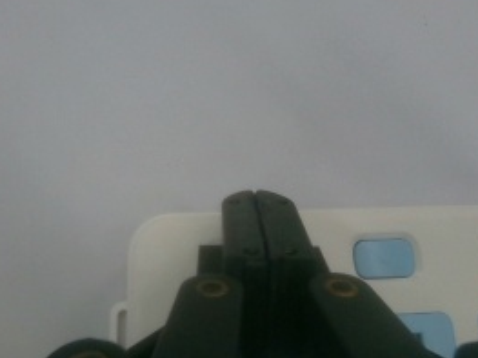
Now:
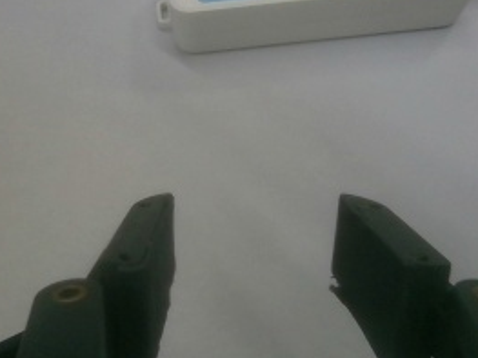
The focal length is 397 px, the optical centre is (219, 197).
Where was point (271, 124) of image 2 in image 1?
out of view
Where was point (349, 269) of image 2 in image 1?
on the gripper
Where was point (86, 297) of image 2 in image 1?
on the gripper
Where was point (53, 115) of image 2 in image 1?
out of view
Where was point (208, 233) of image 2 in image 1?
out of view
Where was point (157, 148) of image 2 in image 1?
out of view
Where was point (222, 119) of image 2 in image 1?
out of view
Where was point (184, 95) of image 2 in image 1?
out of view
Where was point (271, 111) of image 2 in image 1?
out of view
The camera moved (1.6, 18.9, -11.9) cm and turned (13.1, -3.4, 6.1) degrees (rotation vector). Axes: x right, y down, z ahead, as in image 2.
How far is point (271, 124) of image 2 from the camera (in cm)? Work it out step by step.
Same point in image 1: out of view, so can't triangulate
Estimated depth ~ 20.1 cm
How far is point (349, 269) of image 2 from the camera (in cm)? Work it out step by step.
Same point in image 1: it moves with the camera, so can't triangulate
Estimated depth ~ 9.2 cm
